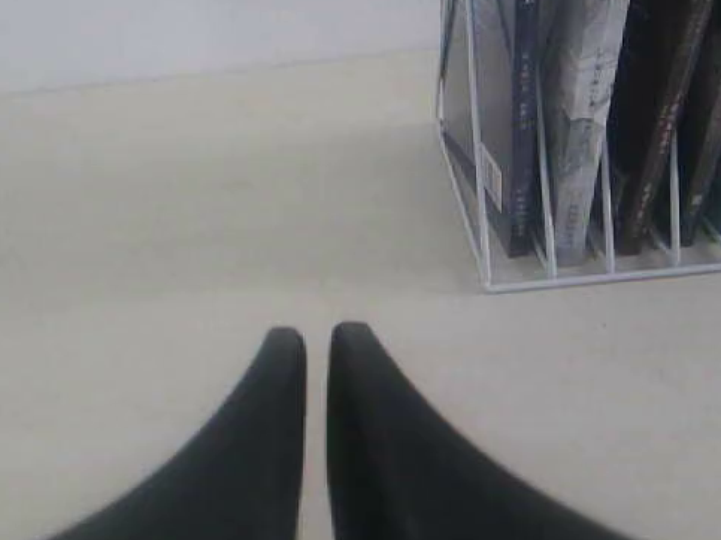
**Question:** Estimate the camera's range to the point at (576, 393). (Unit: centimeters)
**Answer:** 34.7

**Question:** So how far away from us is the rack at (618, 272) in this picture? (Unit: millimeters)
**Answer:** 406

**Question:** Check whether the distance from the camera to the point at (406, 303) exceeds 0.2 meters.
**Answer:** Yes.

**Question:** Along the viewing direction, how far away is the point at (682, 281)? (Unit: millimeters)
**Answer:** 398

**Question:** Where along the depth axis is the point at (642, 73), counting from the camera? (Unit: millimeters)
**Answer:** 363

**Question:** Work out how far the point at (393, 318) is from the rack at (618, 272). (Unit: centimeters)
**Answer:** 12.4

